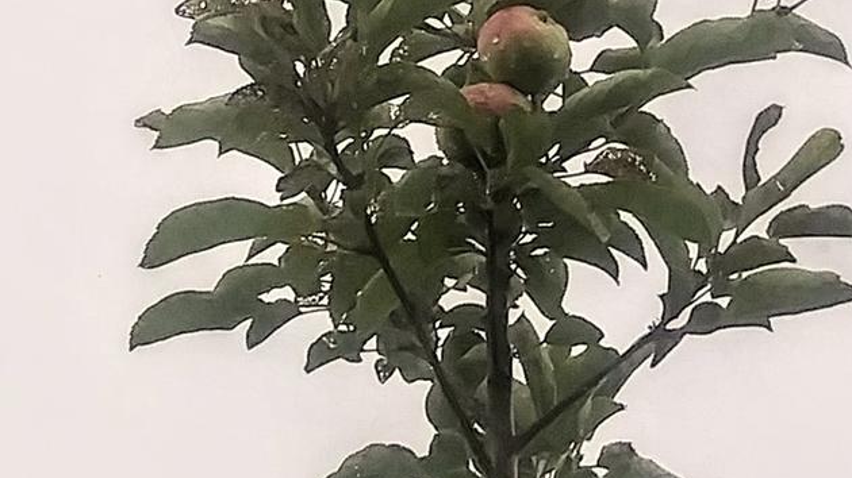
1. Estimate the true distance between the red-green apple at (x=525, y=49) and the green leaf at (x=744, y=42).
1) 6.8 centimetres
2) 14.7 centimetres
2) 14.7 centimetres
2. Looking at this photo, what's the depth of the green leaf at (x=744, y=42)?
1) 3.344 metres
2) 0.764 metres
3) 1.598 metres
3) 1.598 metres
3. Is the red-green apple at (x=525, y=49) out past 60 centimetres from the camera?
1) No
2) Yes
2) Yes
